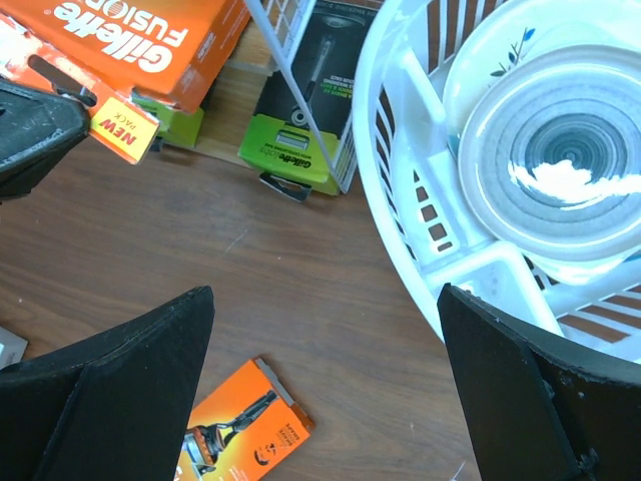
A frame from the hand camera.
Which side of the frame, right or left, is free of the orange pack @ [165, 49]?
right
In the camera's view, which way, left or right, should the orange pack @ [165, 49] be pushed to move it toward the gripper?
right
